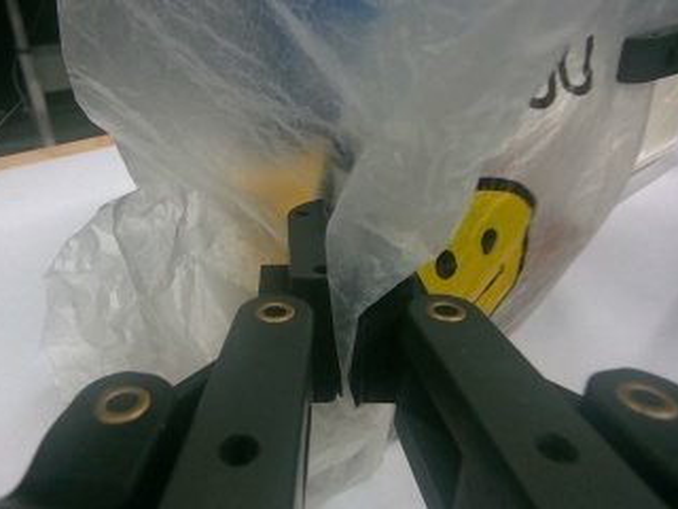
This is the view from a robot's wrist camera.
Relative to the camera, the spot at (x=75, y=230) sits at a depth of 31.1 cm.
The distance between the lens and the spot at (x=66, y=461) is 4.8 cm.
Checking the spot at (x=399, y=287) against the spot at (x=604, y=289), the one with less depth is the spot at (x=399, y=287).
